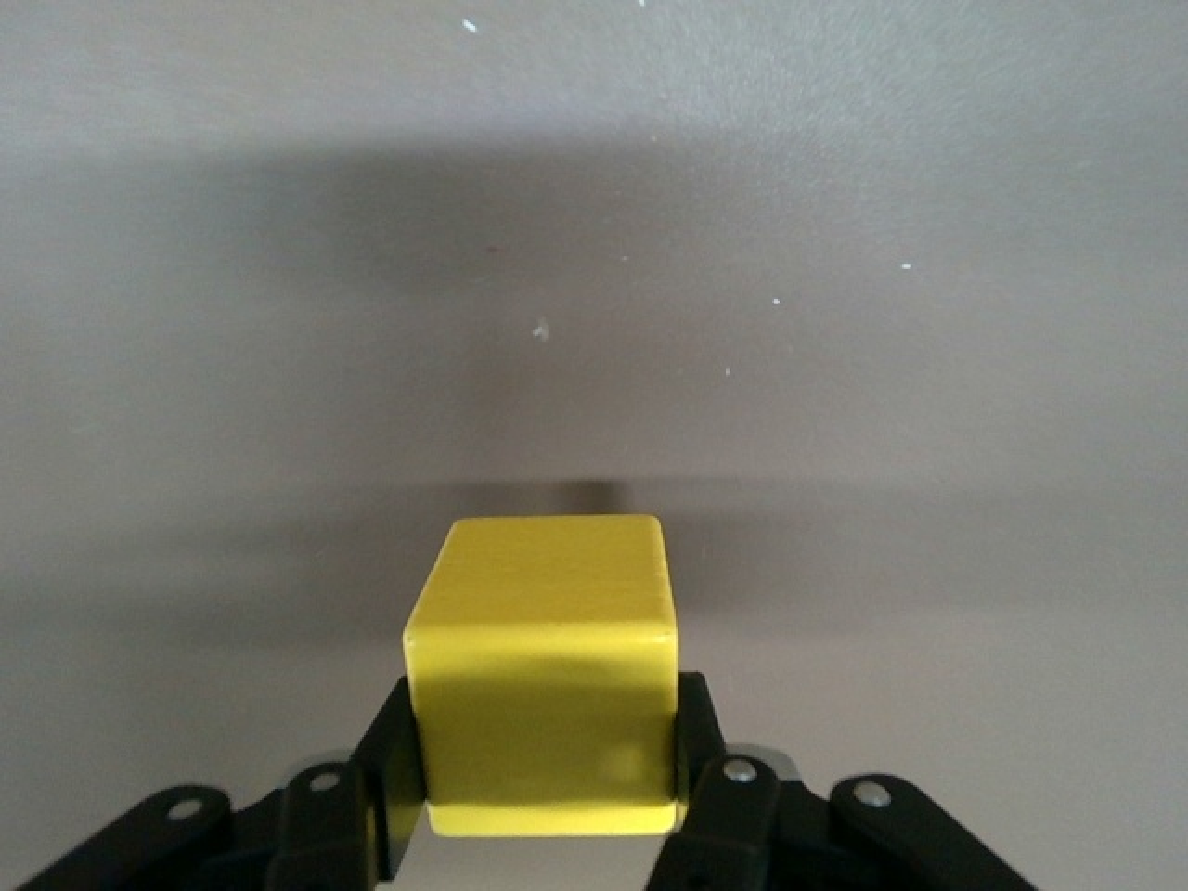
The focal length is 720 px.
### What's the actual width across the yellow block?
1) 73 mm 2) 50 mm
2) 50 mm

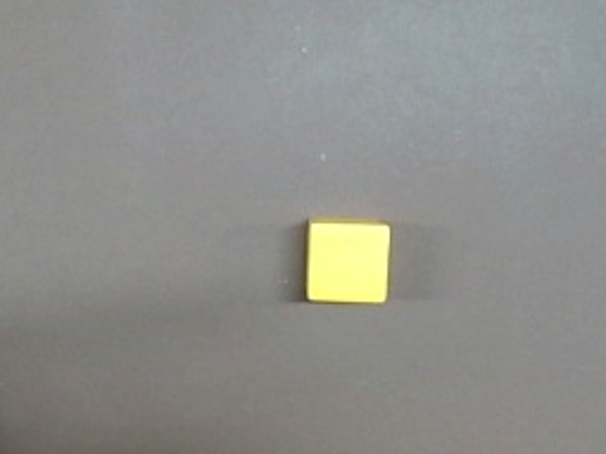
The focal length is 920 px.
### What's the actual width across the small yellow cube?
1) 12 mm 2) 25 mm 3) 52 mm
3) 52 mm

